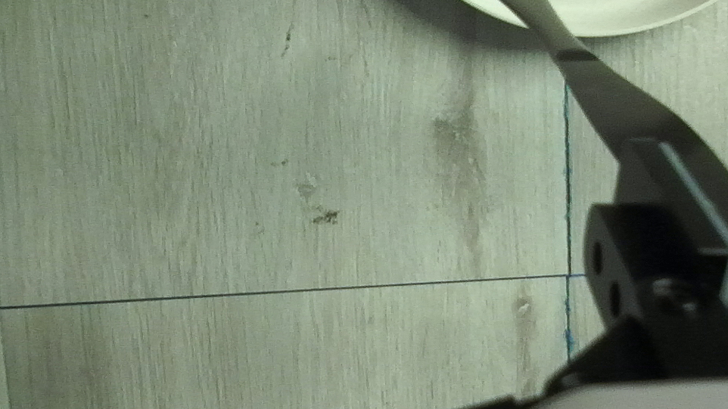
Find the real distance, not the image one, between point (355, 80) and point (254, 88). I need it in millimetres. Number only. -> 53
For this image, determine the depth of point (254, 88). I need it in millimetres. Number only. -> 430
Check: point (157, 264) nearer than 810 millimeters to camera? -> yes
